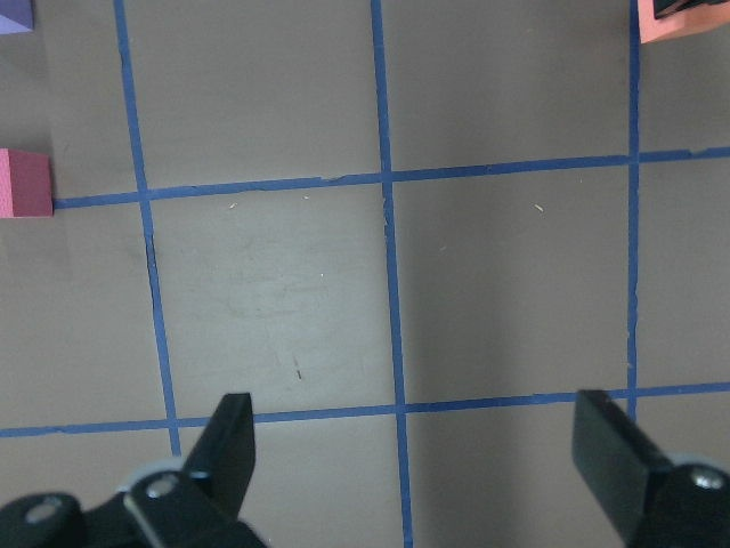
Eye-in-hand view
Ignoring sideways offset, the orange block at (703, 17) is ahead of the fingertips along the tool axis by 226 mm.
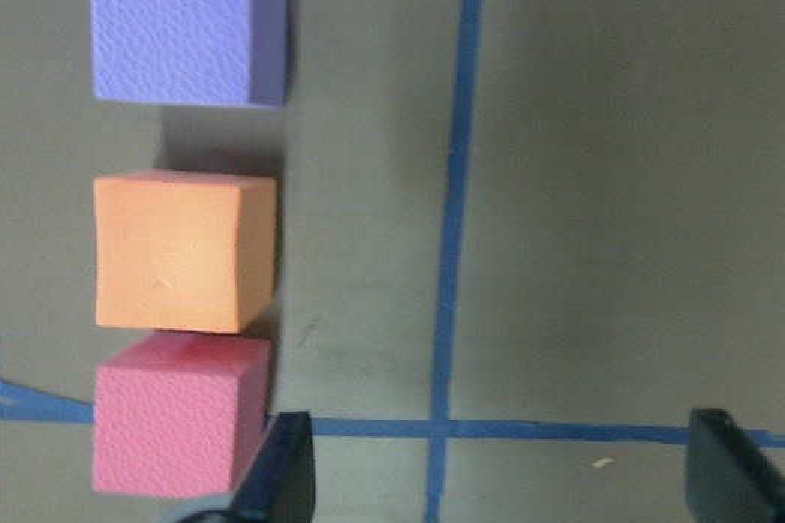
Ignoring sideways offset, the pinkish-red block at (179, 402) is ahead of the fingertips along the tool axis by 131 mm.
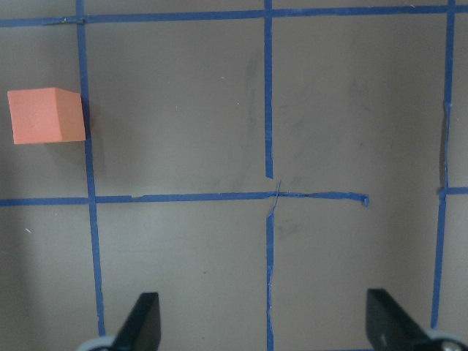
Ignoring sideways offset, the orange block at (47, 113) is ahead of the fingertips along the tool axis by 244 mm.
